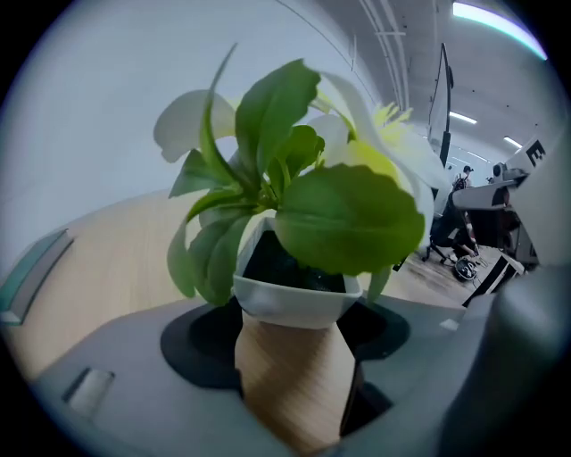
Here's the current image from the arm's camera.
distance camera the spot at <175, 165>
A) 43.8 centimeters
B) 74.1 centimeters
A)
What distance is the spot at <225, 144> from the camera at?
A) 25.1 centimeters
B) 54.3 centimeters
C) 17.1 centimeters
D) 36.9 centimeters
B)
